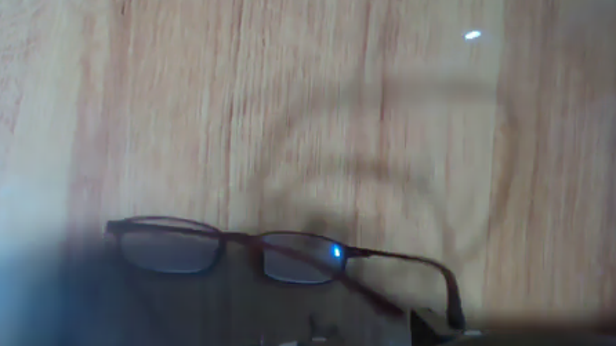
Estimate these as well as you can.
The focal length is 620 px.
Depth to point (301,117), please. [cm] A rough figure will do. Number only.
34
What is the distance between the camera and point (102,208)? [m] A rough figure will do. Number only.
0.29
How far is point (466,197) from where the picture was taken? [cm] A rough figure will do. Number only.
39
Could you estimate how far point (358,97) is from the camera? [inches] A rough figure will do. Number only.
14
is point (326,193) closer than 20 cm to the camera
No.
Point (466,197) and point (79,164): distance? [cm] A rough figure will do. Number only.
23
